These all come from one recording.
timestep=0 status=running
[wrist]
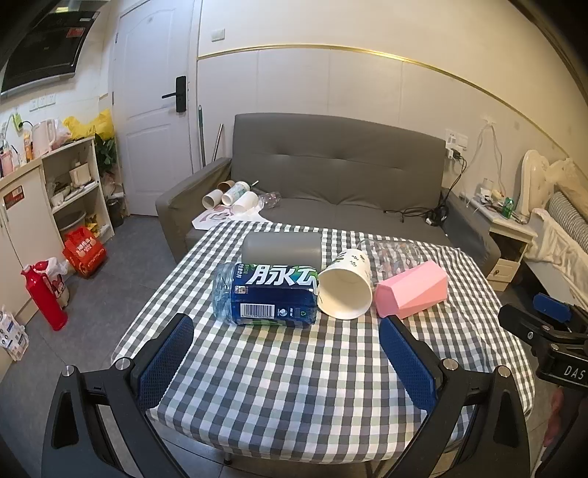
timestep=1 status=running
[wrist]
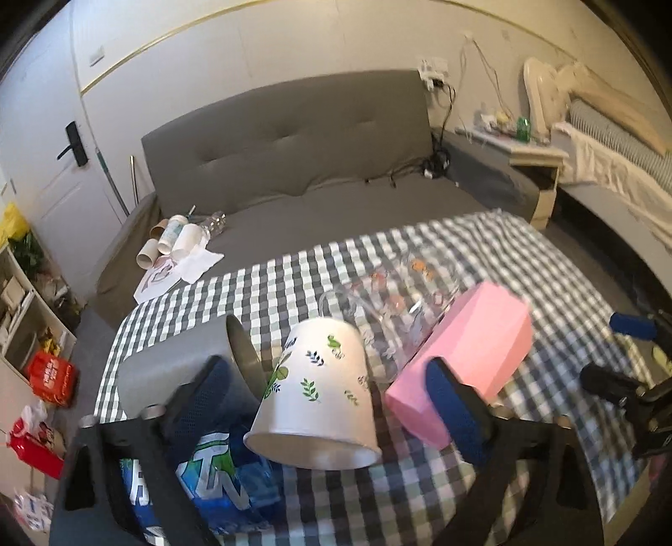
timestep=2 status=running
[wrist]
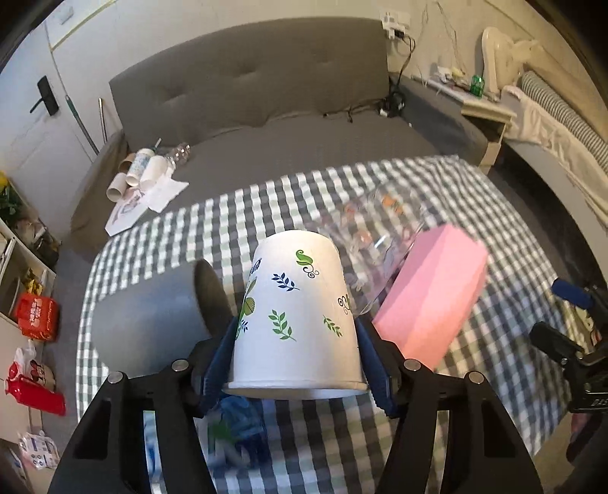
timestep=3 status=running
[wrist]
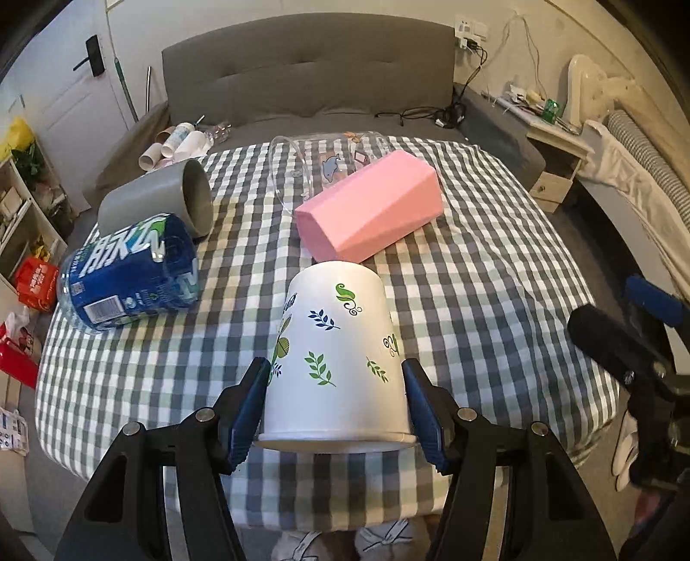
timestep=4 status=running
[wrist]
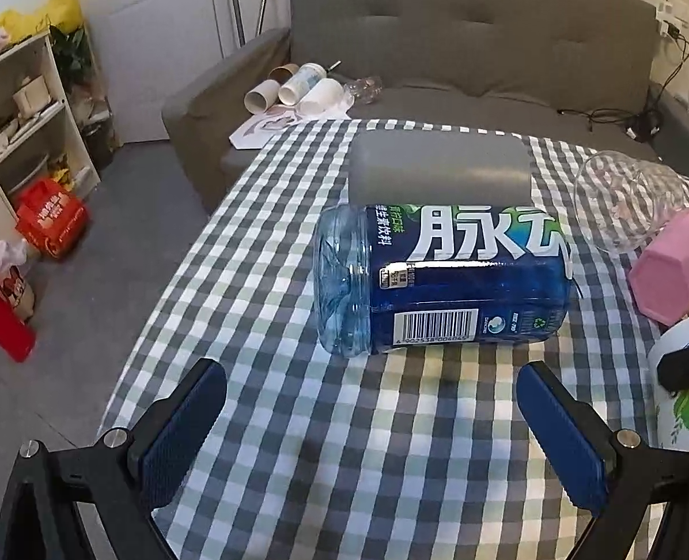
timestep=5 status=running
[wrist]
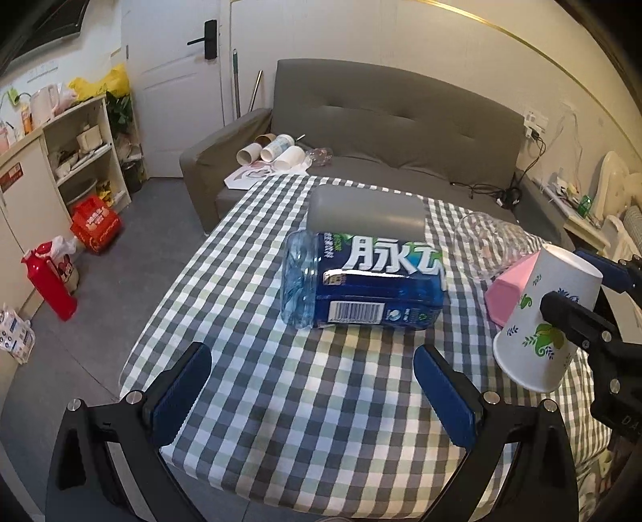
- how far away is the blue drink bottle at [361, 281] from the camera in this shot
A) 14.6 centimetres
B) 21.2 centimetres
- A) 14.6 centimetres
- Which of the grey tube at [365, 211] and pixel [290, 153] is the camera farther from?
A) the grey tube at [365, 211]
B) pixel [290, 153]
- B) pixel [290, 153]
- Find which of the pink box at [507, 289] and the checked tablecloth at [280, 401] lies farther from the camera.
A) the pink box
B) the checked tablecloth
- A) the pink box
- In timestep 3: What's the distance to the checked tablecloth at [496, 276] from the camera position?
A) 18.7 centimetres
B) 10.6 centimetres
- A) 18.7 centimetres
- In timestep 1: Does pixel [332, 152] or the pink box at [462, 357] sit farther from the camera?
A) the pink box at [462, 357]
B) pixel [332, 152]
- B) pixel [332, 152]
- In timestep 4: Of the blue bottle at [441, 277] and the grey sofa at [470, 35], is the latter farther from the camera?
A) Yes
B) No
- A) Yes
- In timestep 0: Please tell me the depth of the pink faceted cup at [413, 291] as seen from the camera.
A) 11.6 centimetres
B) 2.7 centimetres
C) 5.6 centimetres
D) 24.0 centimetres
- D) 24.0 centimetres
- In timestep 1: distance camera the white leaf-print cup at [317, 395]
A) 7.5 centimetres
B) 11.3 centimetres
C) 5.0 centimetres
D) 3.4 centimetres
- B) 11.3 centimetres
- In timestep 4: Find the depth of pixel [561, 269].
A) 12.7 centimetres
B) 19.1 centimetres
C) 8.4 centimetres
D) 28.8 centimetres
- A) 12.7 centimetres
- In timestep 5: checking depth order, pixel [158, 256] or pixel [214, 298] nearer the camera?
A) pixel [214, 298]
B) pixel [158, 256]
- A) pixel [214, 298]
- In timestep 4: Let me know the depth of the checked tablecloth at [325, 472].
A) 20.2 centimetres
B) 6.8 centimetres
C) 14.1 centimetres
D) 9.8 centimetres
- C) 14.1 centimetres
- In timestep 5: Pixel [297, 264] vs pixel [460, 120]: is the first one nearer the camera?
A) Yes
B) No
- A) Yes
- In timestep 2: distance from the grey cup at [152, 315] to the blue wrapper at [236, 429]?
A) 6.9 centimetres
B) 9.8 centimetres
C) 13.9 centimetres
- B) 9.8 centimetres
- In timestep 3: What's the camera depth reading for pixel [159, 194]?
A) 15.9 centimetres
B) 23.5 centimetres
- A) 15.9 centimetres
